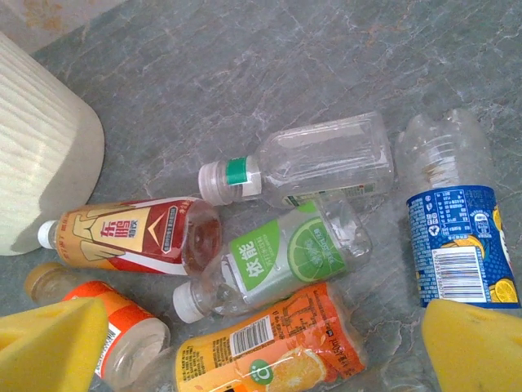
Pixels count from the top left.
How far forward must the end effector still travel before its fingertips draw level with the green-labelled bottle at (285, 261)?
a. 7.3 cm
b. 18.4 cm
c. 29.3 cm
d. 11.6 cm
d.
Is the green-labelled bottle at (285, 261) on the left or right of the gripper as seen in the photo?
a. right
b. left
a.
